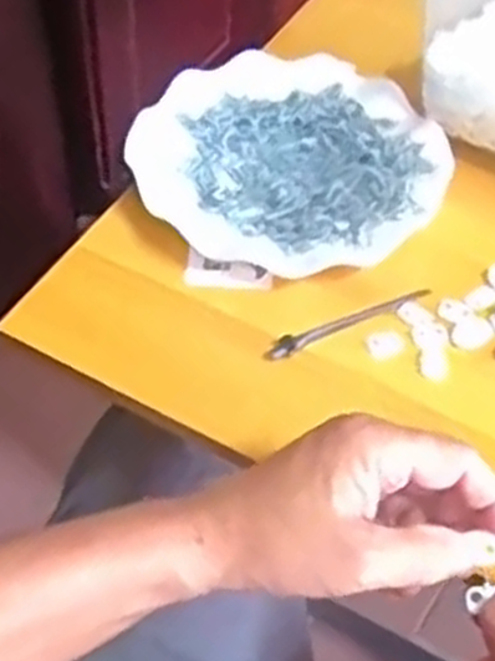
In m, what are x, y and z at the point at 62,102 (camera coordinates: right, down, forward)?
(-0.191, -0.234, 1.034)

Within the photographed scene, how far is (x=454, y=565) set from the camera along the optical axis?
0.404 m

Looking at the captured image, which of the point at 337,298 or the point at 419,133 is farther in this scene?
the point at 419,133

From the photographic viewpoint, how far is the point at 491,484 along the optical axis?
40.9 cm

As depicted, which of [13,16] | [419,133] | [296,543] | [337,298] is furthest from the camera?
[13,16]

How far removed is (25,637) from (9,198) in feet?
2.411

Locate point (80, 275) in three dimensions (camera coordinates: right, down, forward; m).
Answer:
(-0.095, -0.031, 0.563)

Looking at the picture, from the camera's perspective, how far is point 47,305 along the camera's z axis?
21.81 inches

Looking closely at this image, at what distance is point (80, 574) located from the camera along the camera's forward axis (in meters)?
0.383

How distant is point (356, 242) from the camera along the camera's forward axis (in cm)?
56.4

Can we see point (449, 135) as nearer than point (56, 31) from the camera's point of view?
Yes

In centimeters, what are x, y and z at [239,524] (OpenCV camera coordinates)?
(-0.3, 7.8, 39.1)

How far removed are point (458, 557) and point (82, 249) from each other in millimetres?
285

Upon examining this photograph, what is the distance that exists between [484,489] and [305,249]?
20.2cm

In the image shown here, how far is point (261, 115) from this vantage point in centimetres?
63.5

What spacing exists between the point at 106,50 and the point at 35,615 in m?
0.758

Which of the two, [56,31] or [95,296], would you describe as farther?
[56,31]

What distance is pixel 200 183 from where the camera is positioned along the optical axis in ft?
1.952

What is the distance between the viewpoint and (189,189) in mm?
587

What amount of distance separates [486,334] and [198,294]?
0.534 ft

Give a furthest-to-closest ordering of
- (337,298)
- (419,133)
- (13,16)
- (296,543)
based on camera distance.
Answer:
(13,16) > (419,133) > (337,298) > (296,543)

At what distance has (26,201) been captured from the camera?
1.063 meters

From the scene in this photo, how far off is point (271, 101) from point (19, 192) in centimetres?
48.8
